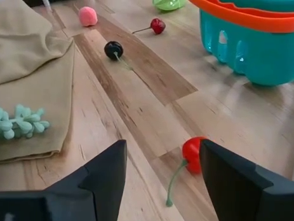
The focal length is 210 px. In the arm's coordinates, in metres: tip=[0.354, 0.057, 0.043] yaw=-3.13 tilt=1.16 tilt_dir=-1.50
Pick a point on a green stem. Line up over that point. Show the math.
Green stem: at (175, 175)
Going straight down, the gripper lands at: (170, 193)
Offset right in the image ~ 0.005 m
Offset up in the image ~ 0.014 m
Image right, in the arm's axes = (cos(yaw), sin(yaw)) = (cos(-3.13), sin(-3.13)) = (-1.000, -0.012)
Image up, in the arm's axes = (-sin(yaw), cos(yaw)) = (0.012, -1.000)
Move = offset right * image right + offset up * image up = 0.005 * (-1.000, -0.012) + 0.014 * (0.012, -1.000) = (-0.005, -0.014) m
Target = tip + move = (0.354, 0.057) + (-0.005, -0.014) = (0.349, 0.043) m
Length of the move = sqrt((-0.005)**2 + (-0.014)**2) = 0.015 m
Lined up before the move (within 0.02 m)? 0.015 < 0.02, so yes
